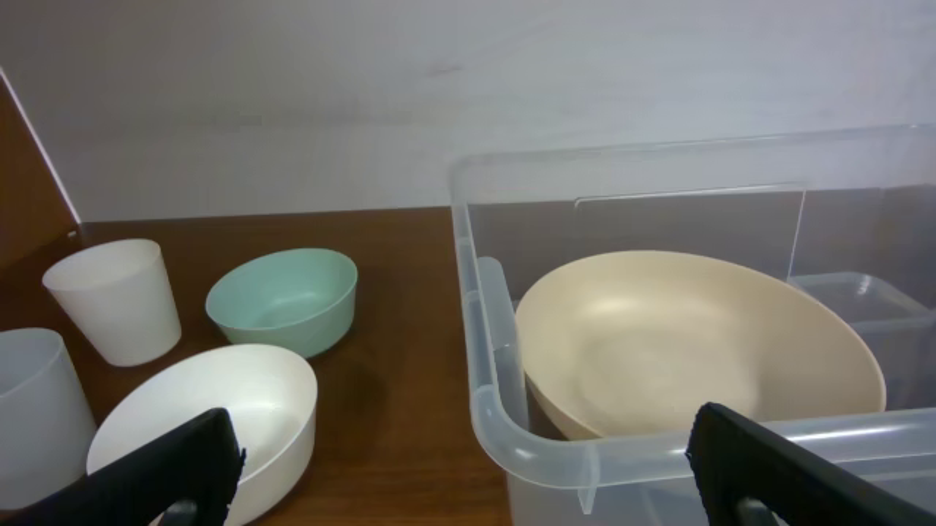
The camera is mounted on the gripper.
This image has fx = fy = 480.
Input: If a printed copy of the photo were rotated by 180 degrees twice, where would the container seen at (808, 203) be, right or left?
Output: right
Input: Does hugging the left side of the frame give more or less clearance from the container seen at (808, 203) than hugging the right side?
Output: more
